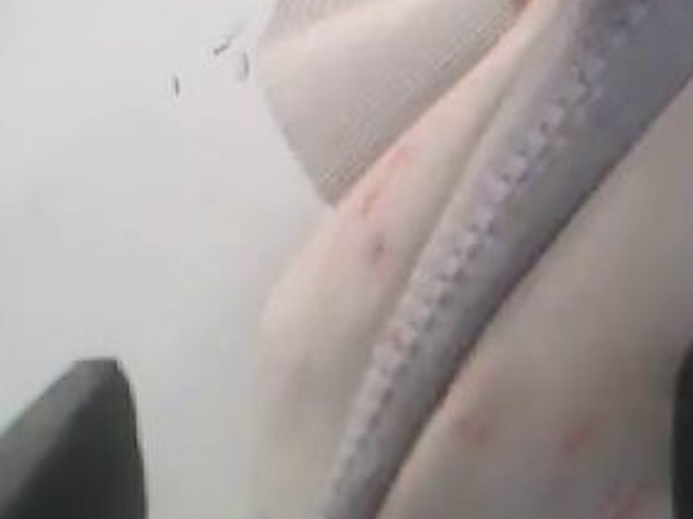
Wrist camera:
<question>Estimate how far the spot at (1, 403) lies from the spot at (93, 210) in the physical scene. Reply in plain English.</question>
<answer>approx 5 centimeters</answer>
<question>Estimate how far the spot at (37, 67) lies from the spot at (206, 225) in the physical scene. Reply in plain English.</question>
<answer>approx 7 centimeters</answer>
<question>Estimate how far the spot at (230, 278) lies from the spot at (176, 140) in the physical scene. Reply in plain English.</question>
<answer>approx 4 centimeters</answer>
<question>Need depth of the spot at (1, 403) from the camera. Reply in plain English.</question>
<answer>About 31 centimeters.</answer>
